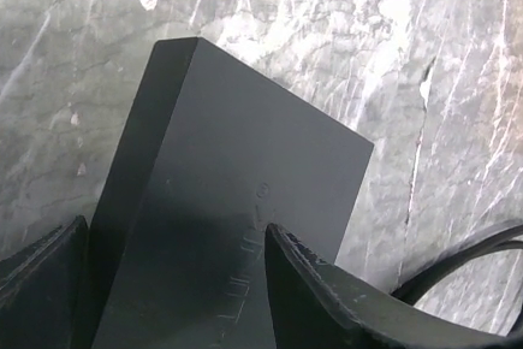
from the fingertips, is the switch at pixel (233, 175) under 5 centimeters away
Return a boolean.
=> True
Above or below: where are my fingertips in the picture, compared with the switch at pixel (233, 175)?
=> Below
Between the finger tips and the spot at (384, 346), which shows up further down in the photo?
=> The spot at (384, 346)
